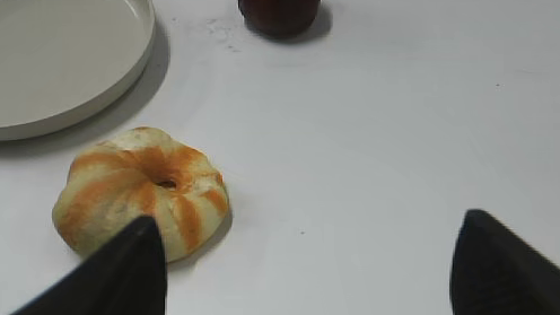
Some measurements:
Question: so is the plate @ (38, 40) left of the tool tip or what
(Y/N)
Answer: Y

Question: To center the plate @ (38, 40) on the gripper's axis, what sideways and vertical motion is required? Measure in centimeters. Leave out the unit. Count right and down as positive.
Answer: -22.7, 4.4

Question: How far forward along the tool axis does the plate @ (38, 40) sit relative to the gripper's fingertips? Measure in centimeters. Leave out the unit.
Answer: 37.9

